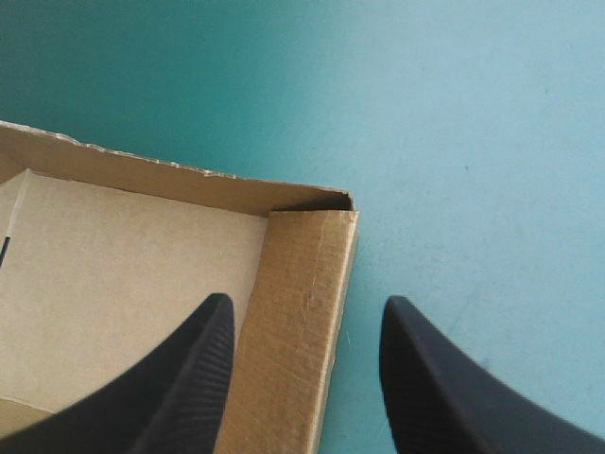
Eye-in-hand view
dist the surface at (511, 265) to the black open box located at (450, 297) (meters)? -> No black open box in view, so I can't say.
Can you see the box? -> Yes.
